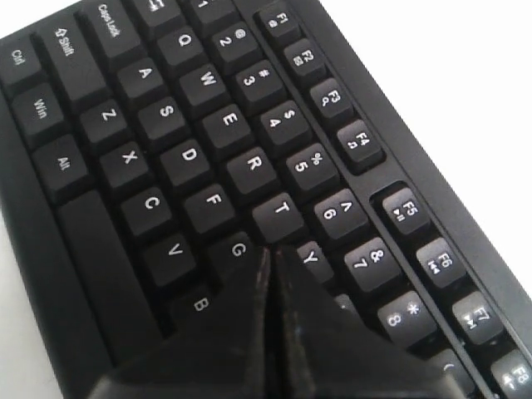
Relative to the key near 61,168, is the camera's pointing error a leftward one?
no
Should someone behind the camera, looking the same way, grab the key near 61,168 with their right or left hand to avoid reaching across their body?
left
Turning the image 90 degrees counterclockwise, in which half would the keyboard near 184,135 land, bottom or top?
bottom
